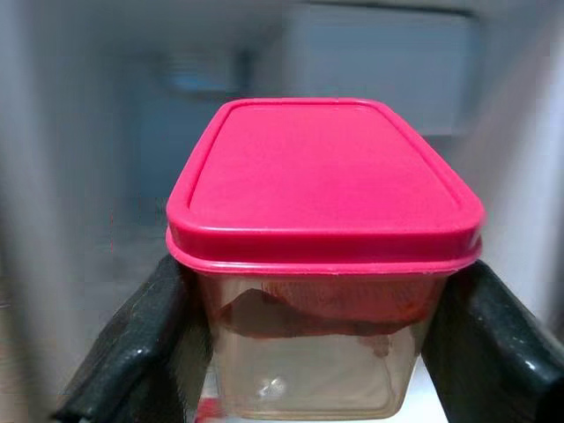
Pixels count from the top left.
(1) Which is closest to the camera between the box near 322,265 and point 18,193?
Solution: Closer: the box near 322,265
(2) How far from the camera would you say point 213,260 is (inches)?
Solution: Somewhere near 2.5 inches.
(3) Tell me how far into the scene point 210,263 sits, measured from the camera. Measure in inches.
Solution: That's 2.5 inches.
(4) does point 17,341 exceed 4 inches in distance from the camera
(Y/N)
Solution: Y
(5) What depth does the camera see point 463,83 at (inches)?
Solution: It's roughly 13.2 inches from the lens.
